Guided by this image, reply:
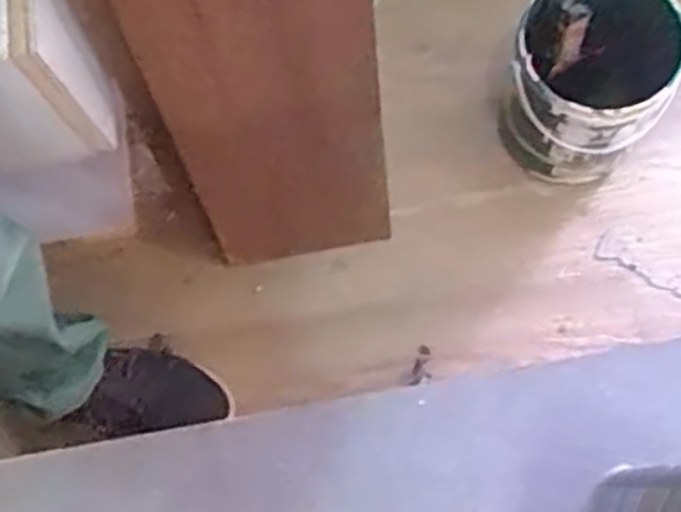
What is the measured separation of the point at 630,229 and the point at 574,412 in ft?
2.607

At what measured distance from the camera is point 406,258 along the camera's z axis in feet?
3.809

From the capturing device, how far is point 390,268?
3.804 ft

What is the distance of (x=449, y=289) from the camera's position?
1.133 m

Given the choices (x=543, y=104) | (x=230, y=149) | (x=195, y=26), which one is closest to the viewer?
(x=195, y=26)

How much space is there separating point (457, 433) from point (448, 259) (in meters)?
0.727

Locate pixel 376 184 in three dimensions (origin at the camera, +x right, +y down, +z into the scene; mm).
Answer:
(41, -82, 1027)

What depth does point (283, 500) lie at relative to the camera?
1.448 feet

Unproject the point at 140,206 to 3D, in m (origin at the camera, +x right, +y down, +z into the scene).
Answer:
(-0.274, -0.068, 1.238)

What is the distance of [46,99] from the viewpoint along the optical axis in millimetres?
744

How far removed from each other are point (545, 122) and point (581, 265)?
21.8cm

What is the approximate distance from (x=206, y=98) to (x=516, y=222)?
1.727 feet

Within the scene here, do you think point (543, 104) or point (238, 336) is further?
point (238, 336)

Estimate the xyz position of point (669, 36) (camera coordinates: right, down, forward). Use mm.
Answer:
(379, -253, 1038)

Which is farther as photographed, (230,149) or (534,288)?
(534,288)

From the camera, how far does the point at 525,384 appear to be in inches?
17.22

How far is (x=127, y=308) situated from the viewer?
114.0 cm

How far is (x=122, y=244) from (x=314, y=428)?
0.762 meters

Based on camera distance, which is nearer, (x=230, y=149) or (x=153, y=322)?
(x=230, y=149)

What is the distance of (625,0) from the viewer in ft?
3.364

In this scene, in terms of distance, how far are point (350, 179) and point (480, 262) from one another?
0.764 feet

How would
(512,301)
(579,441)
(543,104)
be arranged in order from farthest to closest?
(512,301) → (543,104) → (579,441)

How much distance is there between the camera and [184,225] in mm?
1156
